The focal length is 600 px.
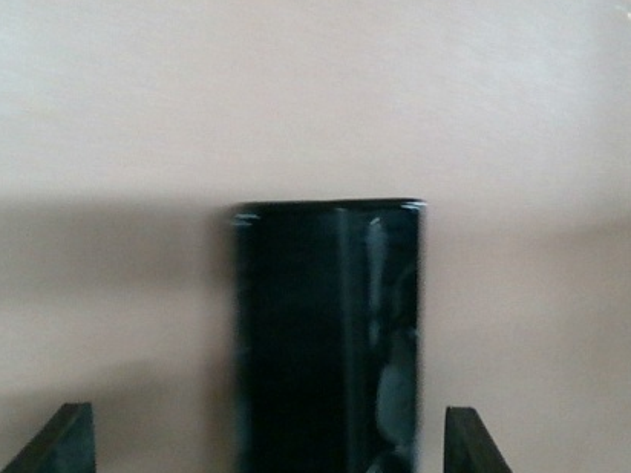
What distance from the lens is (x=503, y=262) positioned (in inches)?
9.79

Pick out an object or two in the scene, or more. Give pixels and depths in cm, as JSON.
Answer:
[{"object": "phone", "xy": [326, 372], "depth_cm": 20.0}]

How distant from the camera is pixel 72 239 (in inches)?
6.98

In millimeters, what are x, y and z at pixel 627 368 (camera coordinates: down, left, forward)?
(63, -150, 291)

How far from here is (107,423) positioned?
0.624 feet

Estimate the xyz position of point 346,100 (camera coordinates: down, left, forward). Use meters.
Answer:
(-0.048, -0.011, 0.208)

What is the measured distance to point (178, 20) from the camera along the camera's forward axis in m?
0.180

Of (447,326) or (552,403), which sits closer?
(447,326)

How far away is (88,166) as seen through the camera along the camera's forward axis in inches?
6.94

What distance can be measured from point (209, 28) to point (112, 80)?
3.5 cm

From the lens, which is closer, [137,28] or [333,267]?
[137,28]

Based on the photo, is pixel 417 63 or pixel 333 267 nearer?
pixel 333 267

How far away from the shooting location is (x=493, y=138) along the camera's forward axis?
237 mm

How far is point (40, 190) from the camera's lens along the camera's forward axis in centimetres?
17.2

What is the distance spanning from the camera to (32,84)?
0.546 feet

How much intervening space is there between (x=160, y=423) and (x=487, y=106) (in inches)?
6.63

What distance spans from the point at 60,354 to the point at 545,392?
20.4cm

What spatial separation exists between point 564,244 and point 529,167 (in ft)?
0.133
